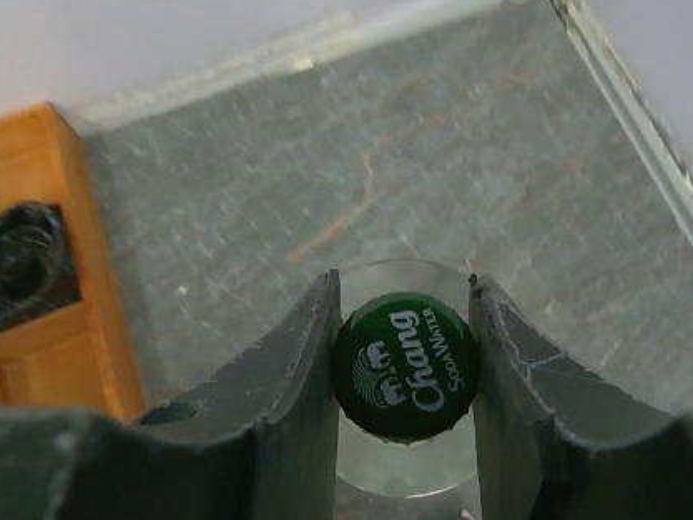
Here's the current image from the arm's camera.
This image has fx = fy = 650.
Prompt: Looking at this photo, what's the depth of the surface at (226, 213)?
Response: 515 mm

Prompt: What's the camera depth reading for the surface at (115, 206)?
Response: 527 mm

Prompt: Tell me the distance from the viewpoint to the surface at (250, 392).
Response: 85 mm

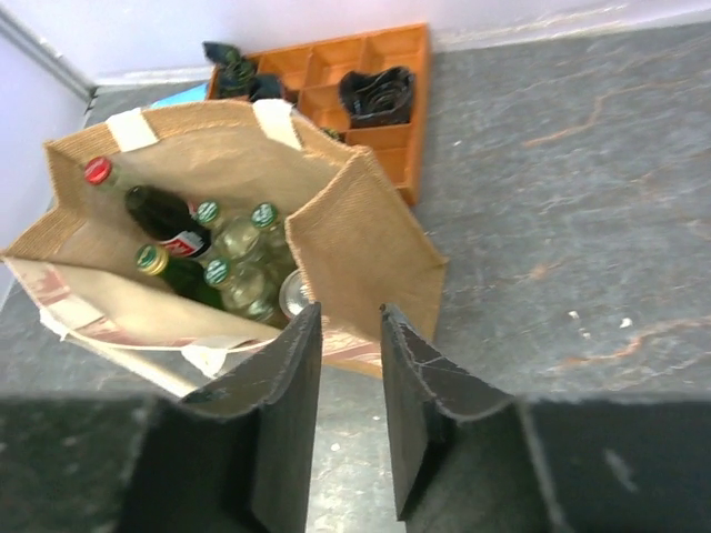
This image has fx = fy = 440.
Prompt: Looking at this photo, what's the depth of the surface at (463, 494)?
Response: 54 mm

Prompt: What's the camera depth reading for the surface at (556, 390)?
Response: 424 mm

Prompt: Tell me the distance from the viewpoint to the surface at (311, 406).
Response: 115 mm

